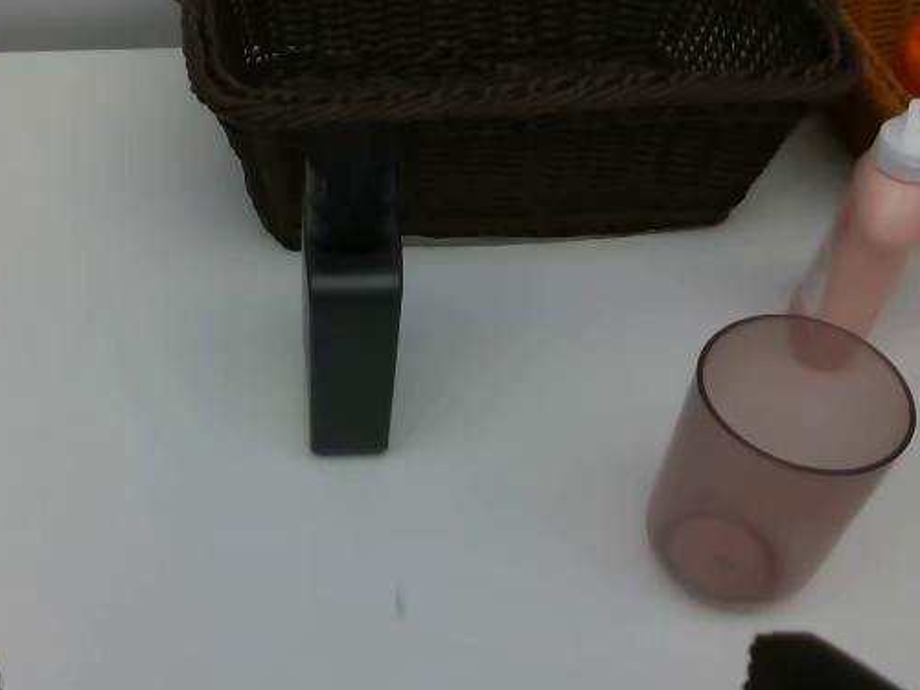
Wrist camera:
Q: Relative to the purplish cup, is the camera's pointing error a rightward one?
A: No.
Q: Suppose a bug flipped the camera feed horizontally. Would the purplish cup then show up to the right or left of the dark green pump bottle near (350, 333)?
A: Left.
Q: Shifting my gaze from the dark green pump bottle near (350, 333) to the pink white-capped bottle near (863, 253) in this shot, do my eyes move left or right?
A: Right.
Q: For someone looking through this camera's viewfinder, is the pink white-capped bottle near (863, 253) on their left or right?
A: Right.
